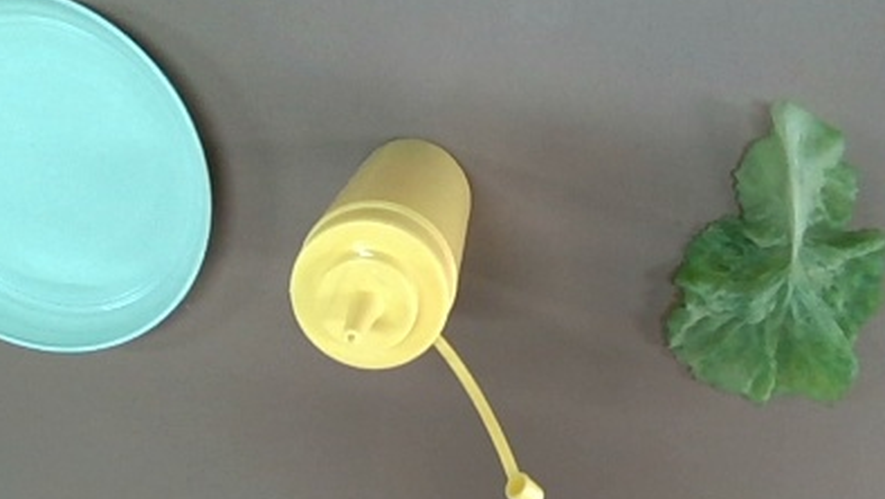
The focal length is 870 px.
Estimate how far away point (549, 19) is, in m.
0.44
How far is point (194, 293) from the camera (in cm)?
51.5
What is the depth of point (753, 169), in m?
0.46
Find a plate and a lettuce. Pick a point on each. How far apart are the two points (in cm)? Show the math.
Plate: at (25, 162), depth ≈ 48.0 cm
Lettuce: at (787, 261), depth ≈ 47.0 cm
Difference in the image plane ≈ 42.3 cm
Depth difference = 48.0 − 47.0 = 1.0 cm
Straight-line distance = √(difference in the image plane² + depth difference²) = √(42.3² + 1.0²) = 42.3 cm
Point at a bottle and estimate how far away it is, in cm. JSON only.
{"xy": [378, 252], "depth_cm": 32.5}
